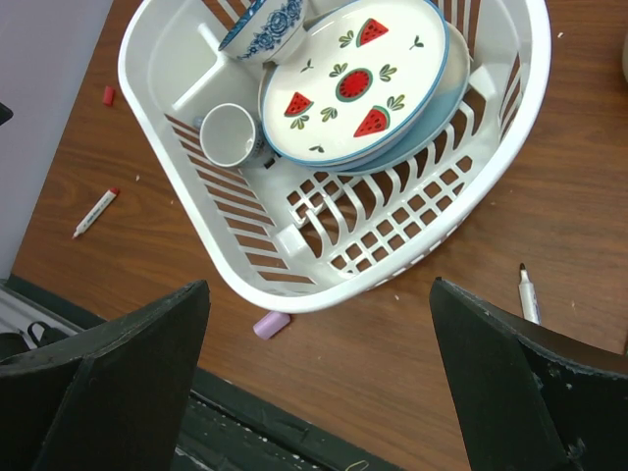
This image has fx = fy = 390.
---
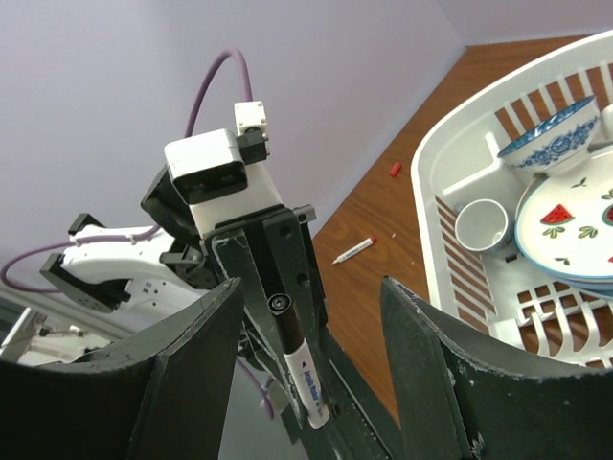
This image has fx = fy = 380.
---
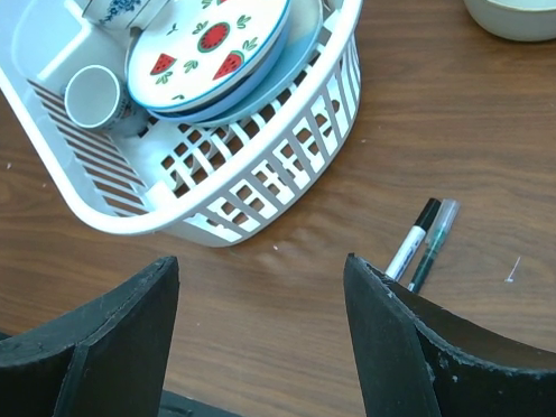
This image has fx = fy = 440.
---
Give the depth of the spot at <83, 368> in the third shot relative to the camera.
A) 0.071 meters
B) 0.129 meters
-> A) 0.071 meters
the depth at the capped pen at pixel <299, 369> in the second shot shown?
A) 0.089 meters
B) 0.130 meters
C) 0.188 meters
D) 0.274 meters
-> C) 0.188 meters
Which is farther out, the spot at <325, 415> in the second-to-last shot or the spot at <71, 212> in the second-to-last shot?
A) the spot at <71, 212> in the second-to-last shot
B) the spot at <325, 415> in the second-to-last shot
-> A) the spot at <71, 212> in the second-to-last shot
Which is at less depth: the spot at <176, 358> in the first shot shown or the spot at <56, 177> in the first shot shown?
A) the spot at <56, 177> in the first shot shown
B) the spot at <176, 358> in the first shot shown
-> B) the spot at <176, 358> in the first shot shown
